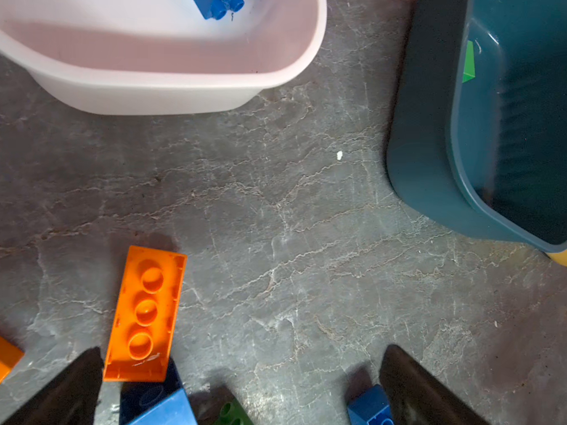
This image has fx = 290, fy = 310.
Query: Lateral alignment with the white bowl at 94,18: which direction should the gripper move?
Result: Left.
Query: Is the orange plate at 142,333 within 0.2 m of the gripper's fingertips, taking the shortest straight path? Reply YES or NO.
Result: YES.
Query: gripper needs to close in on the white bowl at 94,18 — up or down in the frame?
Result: Up.
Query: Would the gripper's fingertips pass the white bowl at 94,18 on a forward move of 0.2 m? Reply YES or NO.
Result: YES.
